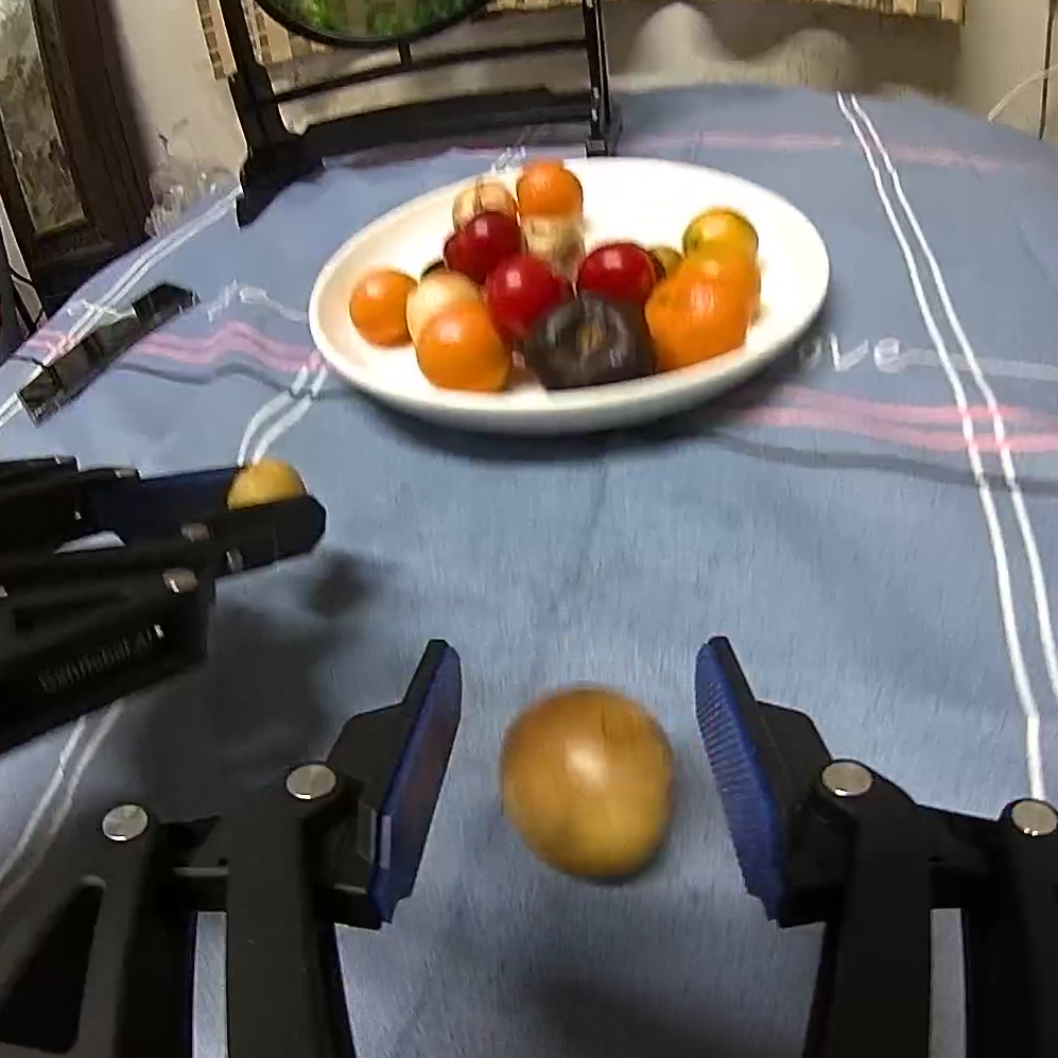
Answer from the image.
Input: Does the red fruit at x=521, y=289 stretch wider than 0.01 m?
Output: yes
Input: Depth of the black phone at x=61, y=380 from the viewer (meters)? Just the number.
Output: 0.357
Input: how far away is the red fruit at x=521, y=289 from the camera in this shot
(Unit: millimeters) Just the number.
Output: 239
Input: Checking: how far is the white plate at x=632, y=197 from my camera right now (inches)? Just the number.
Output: 14.9
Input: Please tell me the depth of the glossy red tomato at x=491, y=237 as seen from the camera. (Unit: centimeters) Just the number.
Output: 28.0
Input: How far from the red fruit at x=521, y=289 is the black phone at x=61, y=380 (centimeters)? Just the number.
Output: 37.2
